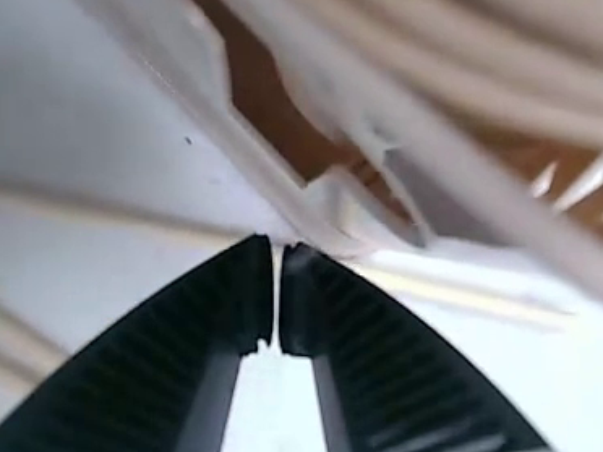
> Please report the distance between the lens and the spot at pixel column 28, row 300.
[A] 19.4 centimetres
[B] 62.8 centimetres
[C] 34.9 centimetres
A
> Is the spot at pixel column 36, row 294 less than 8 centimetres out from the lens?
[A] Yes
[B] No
B
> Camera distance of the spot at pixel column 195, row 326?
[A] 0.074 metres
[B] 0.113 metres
B
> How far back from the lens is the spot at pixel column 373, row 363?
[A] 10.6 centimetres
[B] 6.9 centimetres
A
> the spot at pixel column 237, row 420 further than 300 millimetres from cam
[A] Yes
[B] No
B
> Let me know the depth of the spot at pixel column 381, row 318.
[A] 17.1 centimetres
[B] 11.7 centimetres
B
